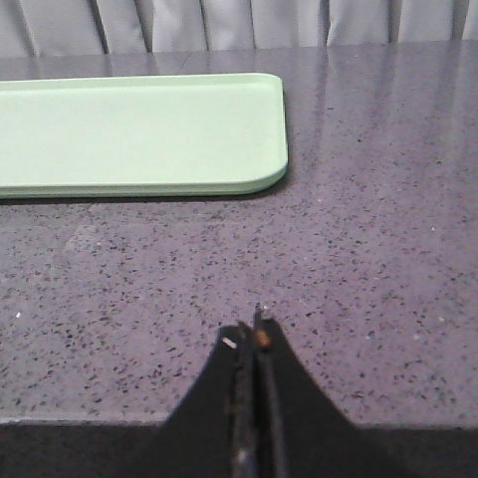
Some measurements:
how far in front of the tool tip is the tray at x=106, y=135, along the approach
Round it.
32 cm

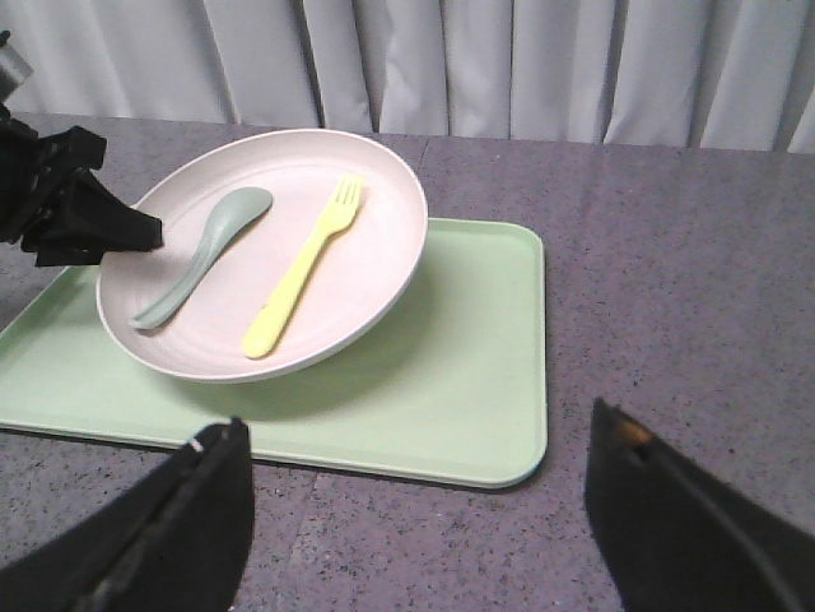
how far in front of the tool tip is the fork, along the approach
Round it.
32 cm

